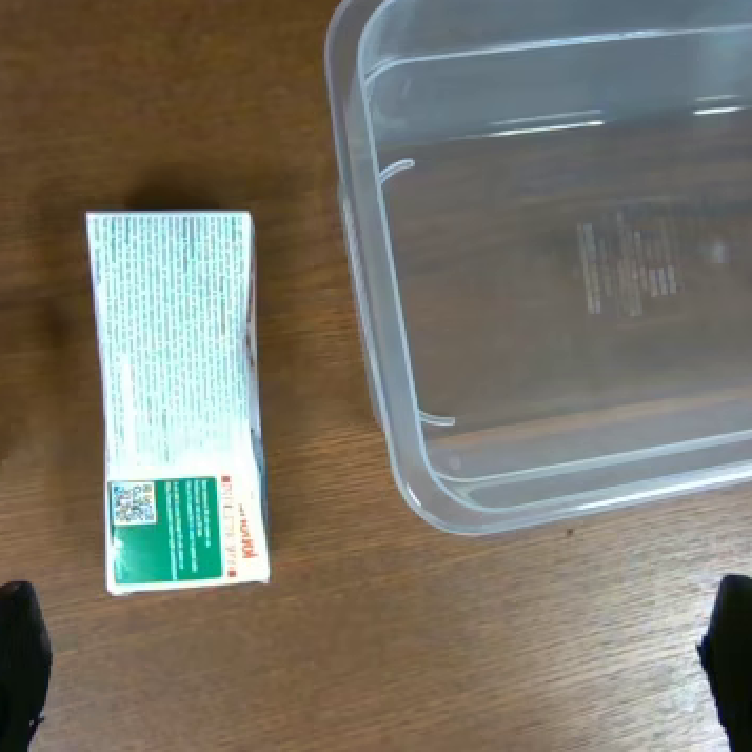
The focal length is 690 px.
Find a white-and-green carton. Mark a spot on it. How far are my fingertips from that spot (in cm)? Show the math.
Where the fingertips would meet: pixel (377, 617), depth ≈ 9.5 cm
White-and-green carton: pixel (173, 258), depth ≈ 21.4 cm
Ahead = object depth − fingertip depth = 21.4 − 9.5 = 11.9 cm
Right of the fingertips ≈ -6.5 cm
Down from the fingertips ≈ -7.0 cm
Distance = √(ahead² + right² + down²) = √(11.9² + (-6.5)² + (-7.0)²) = 15.3 cm
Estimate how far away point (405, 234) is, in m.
0.258
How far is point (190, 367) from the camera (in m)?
0.214
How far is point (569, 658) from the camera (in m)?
0.267
